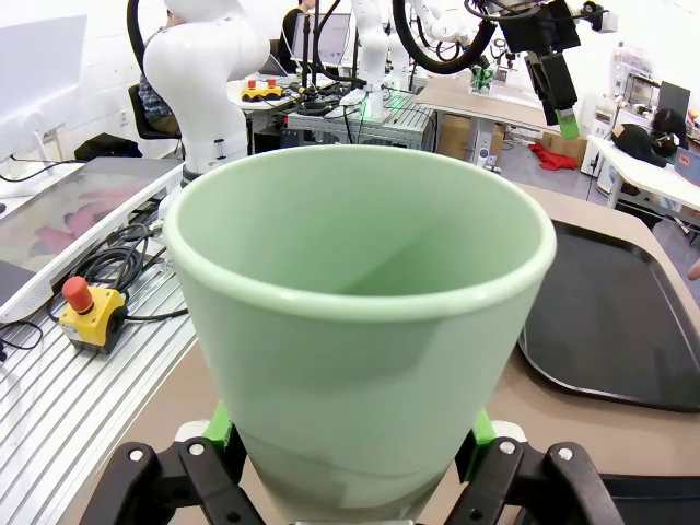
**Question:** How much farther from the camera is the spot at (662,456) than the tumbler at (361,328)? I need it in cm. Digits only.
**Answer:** 18.6

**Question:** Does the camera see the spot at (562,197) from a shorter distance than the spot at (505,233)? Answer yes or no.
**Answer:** no

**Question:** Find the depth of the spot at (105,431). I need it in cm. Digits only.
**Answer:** 37.7

